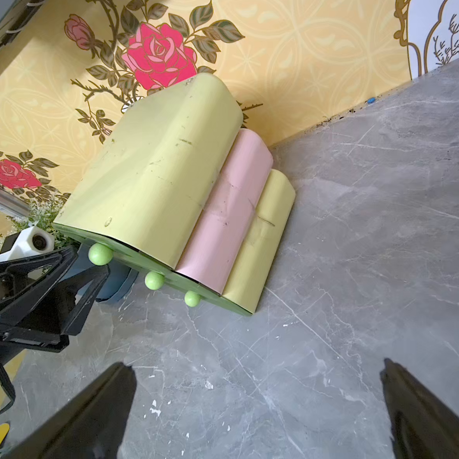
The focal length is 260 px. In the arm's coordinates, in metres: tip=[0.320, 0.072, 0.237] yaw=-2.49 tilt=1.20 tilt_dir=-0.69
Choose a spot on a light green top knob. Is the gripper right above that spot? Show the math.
Light green top knob: at (101, 253)
Where the gripper would land: (375, 425)
Gap right in the picture ≈ -0.207 m
Gap up in the picture ≈ 0.135 m
Picture right, in the arm's axes = (cos(yaw), sin(yaw)) = (cos(-2.49), sin(-2.49)) = (-0.795, -0.606)
Picture up, in the arm's axes = (-sin(yaw), cos(yaw)) = (0.606, -0.795)
Move = gap right × picture right + gap up × picture up = -0.207 × (-0.795, -0.606) + 0.135 × (0.606, -0.795) = (0.246, 0.018) m
New position = tip + move = (0.320, 0.072) + (0.246, 0.018) = (0.566, 0.090) m
Length of the move = √(0.246² + 0.018²) = 0.247 m
Lined up (within 0.02 m)? 0.247 ≥ 0.02, so no
